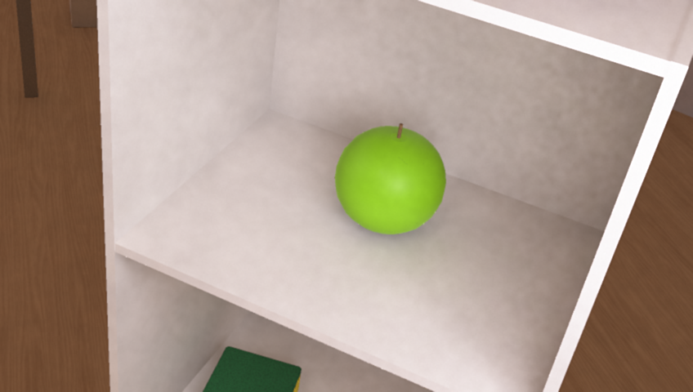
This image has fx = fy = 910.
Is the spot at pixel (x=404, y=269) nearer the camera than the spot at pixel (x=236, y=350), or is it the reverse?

The spot at pixel (x=404, y=269)

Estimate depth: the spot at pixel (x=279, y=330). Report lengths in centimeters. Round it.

86 cm

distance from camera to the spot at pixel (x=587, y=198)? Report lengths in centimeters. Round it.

65 cm

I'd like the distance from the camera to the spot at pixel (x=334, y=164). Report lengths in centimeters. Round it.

69 cm

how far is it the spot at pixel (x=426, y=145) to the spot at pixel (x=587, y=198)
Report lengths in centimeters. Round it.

14 cm

